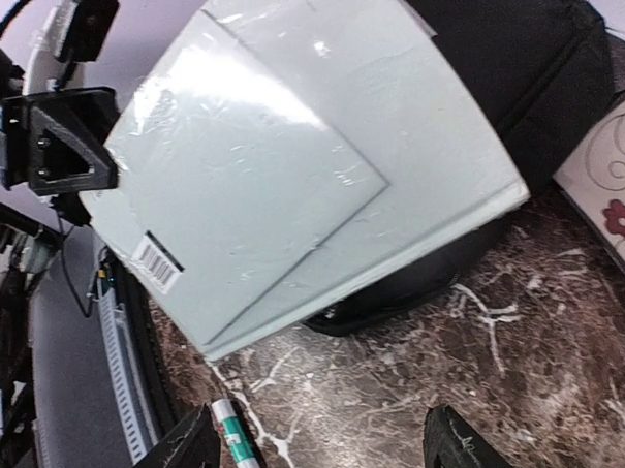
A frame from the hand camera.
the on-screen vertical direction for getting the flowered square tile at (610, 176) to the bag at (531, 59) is up
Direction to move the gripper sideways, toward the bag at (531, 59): right.
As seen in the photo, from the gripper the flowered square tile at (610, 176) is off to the right.
